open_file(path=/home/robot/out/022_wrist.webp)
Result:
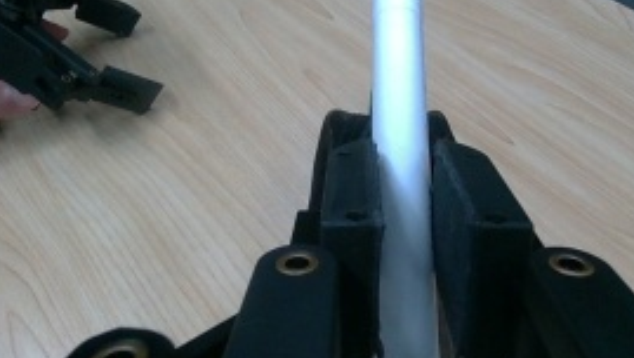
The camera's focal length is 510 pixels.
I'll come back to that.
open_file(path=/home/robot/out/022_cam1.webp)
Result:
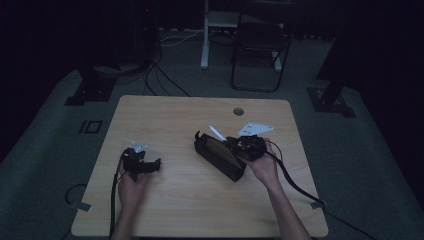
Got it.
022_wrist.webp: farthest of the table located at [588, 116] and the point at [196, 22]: the point at [196, 22]
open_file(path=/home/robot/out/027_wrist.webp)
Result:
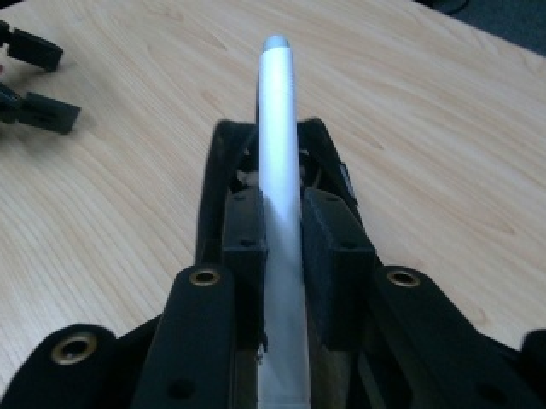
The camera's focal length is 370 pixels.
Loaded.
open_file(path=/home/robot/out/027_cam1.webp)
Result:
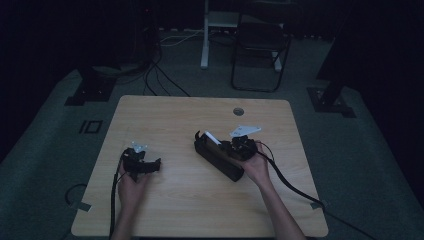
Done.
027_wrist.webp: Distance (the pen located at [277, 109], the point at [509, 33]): 176.1cm
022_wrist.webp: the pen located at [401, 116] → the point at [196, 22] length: 34.1cm
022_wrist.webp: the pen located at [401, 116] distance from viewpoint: 11.1cm
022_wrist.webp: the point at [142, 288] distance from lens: 27.6cm
